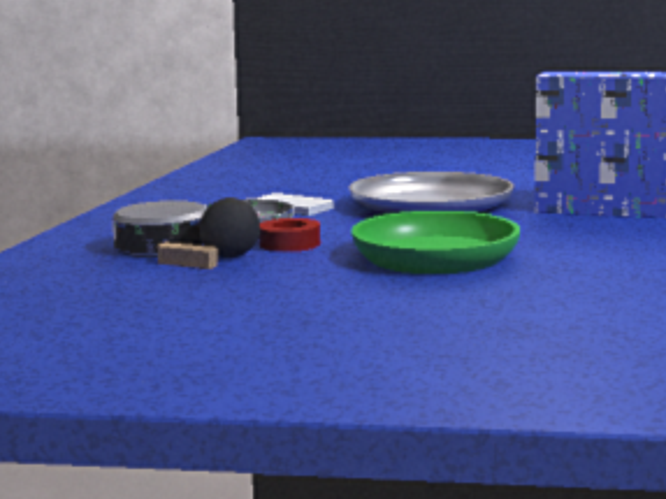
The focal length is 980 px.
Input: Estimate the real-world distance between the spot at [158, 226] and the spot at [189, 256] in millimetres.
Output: about 49 mm
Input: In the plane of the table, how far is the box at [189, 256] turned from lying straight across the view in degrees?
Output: about 28 deg
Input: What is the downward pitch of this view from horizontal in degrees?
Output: about 14 deg
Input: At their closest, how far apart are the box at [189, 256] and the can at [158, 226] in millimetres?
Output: about 10 mm
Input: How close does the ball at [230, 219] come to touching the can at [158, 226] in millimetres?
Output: about 11 mm
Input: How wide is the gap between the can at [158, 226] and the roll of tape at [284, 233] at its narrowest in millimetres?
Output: about 45 mm
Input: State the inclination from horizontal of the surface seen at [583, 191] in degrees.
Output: about 90 deg
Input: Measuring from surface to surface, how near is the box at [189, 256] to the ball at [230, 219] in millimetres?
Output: about 6 mm
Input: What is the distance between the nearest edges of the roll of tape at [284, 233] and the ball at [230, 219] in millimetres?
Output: about 9 mm
